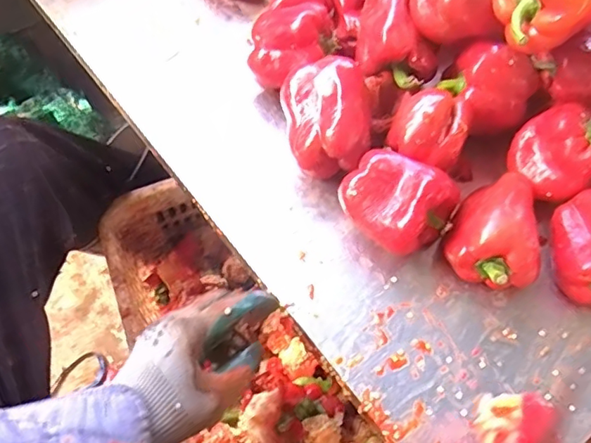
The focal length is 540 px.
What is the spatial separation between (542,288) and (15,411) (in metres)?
0.455

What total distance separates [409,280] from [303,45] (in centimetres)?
25.7

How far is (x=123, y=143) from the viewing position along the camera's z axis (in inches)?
27.40

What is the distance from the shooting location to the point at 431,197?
0.474 metres

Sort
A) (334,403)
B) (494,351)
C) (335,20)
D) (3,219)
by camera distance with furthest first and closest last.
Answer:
1. (335,20)
2. (334,403)
3. (494,351)
4. (3,219)

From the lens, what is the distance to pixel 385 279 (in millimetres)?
512

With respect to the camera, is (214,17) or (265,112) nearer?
(265,112)

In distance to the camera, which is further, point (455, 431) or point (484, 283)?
point (484, 283)

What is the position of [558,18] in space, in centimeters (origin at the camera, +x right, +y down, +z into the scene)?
(22.4, -17.2, 45.8)

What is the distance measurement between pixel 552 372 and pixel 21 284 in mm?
460

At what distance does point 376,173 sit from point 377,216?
0.128 feet

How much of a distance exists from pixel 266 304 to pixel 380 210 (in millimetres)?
132

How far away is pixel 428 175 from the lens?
479 millimetres

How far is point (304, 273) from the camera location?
513 mm

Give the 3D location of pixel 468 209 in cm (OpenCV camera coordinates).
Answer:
(16.3, -1.2, 51.0)

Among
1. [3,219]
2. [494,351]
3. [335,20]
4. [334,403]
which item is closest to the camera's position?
[3,219]

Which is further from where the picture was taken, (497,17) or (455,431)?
(497,17)

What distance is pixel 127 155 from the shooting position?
668 mm

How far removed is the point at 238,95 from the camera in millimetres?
608

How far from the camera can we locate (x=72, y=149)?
555 mm

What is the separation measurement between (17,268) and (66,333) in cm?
47.1

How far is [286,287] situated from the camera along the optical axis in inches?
19.90

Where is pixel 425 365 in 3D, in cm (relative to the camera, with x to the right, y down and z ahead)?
(11.4, 12.6, 47.4)
